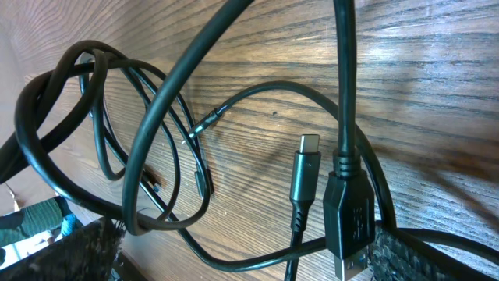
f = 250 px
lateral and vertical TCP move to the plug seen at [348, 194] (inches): right: 1.3; up: 0.8
